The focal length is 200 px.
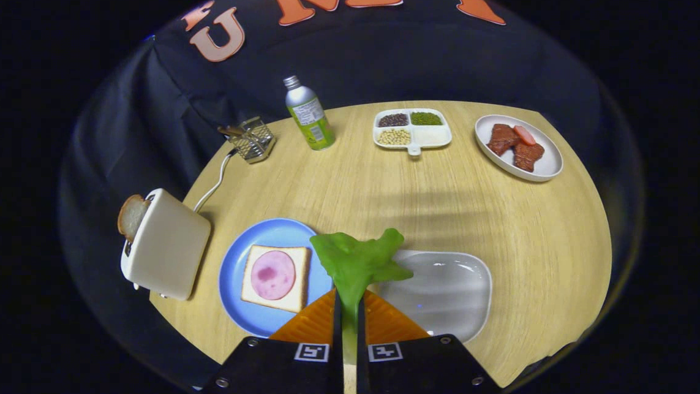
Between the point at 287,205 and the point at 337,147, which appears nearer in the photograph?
the point at 287,205

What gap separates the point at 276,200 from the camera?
0.390 meters

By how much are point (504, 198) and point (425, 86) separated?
1.463 ft

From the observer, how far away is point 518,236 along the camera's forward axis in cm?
21.2

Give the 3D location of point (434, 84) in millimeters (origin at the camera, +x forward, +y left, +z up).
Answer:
(468, -247, 389)

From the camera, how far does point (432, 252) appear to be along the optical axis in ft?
0.735

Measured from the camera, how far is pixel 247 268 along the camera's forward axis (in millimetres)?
263

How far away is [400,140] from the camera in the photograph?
1.246ft

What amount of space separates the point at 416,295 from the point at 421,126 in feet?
1.186

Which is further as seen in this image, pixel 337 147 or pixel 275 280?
pixel 337 147

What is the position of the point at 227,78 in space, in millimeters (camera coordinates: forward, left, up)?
(577, 508, 582)

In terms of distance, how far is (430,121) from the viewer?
38.8 cm

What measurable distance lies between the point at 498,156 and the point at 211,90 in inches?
43.28

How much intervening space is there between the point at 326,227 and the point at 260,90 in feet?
2.305

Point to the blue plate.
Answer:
[240,257]

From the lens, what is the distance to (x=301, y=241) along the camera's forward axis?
11.49 inches

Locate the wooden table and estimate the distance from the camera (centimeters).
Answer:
(443, 214), 27.4 centimeters

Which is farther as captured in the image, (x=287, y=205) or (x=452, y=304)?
(x=287, y=205)

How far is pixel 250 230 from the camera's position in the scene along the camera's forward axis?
1.022 ft

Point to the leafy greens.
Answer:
(357, 263)
